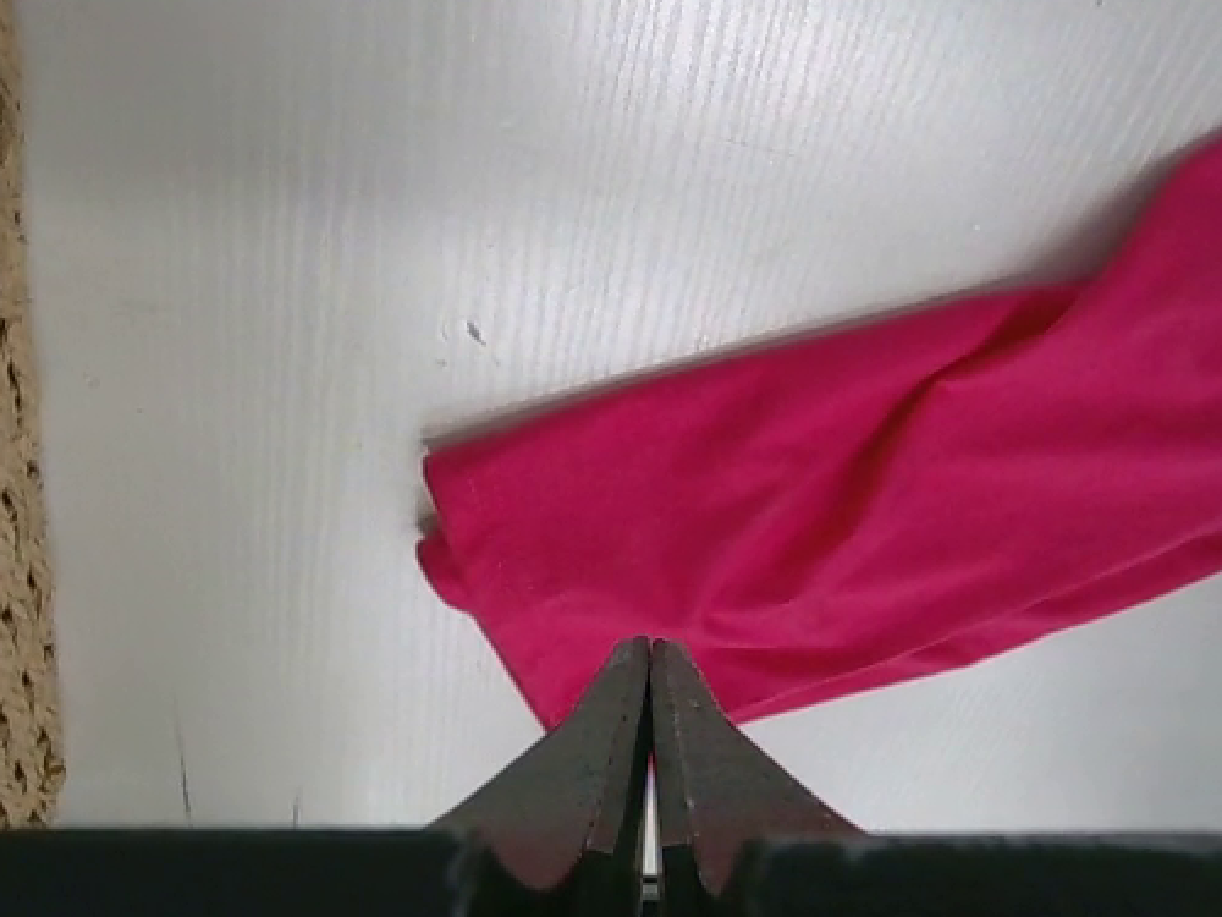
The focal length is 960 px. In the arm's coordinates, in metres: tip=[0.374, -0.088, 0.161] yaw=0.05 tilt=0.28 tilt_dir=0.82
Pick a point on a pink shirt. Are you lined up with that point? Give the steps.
Pink shirt: at (898, 507)
Going straight down, the gripper lands at: (543, 274)
Offset right in the picture: about 0.109 m
Offset up in the picture: about -0.084 m
Picture right, in the arm's axes = (cos(yaw), sin(yaw)) = (cos(0.05), sin(0.05)) = (0.999, 0.050)
Picture up, in the arm's axes = (-sin(yaw), cos(yaw)) = (-0.050, 0.999)
Move = offset right * picture right + offset up * picture up = 0.109 * (0.999, 0.050) + (-0.084) * (-0.050, 0.999) = (0.113, -0.078) m
New position = tip + move = (0.374, -0.088) + (0.113, -0.078) = (0.487, -0.166) m
Length of the move = sqrt(0.113^2 + (-0.078)^2) = 0.137 m
Lined up (within 0.02 m)? 0.137 >= 0.02, so no
